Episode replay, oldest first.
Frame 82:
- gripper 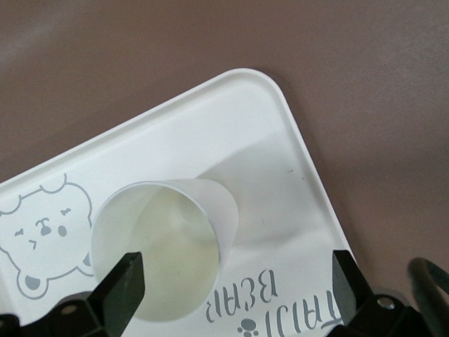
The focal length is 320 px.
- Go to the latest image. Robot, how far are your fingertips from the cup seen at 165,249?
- About 3.5in.
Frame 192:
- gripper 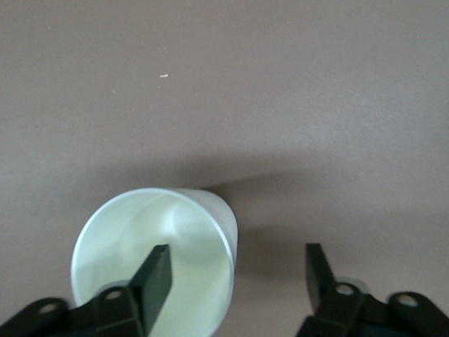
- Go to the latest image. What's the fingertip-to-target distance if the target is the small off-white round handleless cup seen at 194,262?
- About 2.3in.
